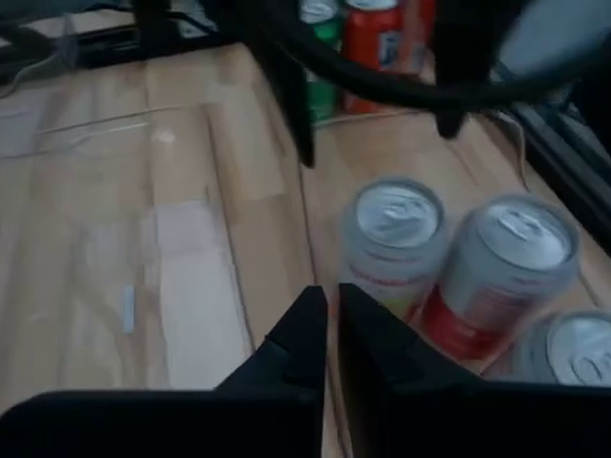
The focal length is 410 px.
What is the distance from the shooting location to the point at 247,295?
0.350m

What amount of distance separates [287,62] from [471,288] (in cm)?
16.8

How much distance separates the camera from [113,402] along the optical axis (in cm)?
3.4

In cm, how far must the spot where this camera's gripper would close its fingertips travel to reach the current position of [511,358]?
15.5

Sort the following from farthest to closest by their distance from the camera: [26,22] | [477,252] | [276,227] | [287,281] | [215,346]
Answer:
[26,22] → [276,227] → [287,281] → [215,346] → [477,252]

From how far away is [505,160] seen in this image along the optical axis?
446mm

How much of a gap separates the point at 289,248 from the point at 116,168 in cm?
22.4

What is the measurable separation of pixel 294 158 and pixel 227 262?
0.485 feet

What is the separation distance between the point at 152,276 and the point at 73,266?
7.9 centimetres

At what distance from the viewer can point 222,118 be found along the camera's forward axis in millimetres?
497

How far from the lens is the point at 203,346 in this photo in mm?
323

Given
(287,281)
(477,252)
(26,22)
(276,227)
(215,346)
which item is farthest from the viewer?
(26,22)

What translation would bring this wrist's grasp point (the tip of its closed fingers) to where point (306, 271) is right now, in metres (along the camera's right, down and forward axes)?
(-0.004, 0.019, 0.256)

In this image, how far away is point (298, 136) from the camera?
17.7 centimetres

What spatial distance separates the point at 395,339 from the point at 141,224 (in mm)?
371

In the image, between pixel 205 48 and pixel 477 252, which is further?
pixel 205 48

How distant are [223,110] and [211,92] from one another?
0.043 metres

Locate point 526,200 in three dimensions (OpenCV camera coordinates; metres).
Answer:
(0.126, -0.016, 0.244)

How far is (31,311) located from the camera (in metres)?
0.341

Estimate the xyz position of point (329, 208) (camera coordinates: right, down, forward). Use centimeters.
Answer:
(2.2, -2.1, 41.0)

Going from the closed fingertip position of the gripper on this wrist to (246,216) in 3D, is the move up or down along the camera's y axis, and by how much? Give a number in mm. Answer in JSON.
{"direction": "up", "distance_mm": 31}

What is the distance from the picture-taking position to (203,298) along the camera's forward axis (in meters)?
0.349

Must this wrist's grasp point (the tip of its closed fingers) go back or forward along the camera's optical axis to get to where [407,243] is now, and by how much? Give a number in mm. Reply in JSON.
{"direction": "forward", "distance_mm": 124}

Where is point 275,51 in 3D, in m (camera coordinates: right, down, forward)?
(-0.011, -0.063, 0.146)

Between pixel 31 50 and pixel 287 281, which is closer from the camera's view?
pixel 287 281

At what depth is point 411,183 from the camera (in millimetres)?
254

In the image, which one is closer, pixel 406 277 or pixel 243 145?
pixel 406 277
